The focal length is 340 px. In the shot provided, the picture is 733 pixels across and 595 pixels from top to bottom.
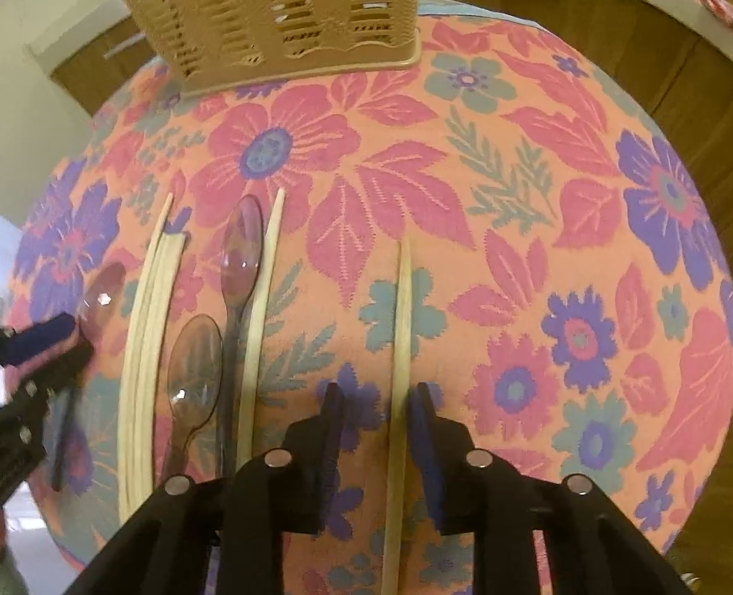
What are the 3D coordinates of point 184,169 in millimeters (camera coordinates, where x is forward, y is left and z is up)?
(174, 113, 80)

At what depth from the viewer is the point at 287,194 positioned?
158 millimetres

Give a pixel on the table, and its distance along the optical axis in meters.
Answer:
(571, 207), 0.142 meters

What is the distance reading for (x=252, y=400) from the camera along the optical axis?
13.0 cm

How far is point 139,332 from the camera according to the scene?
0.473 ft

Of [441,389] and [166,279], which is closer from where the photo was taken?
[441,389]

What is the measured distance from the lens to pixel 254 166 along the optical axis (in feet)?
0.547

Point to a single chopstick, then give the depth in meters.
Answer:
(258, 314), 0.141 meters

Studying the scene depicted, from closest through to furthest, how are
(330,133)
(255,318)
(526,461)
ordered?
(526,461) → (255,318) → (330,133)

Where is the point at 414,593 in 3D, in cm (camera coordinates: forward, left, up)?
(9.9, -1.9, -12.5)

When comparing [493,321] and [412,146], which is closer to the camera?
[493,321]

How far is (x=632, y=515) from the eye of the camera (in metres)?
0.094

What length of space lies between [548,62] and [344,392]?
267mm

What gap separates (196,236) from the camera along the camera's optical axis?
0.158 metres

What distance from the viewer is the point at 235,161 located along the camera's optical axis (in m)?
0.170

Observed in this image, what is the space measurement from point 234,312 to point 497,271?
11.8cm

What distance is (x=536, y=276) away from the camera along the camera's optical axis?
134 mm

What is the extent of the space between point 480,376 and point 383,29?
0.665ft

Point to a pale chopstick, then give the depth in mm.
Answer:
(404, 343), 131 mm

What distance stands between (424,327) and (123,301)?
16.3 cm
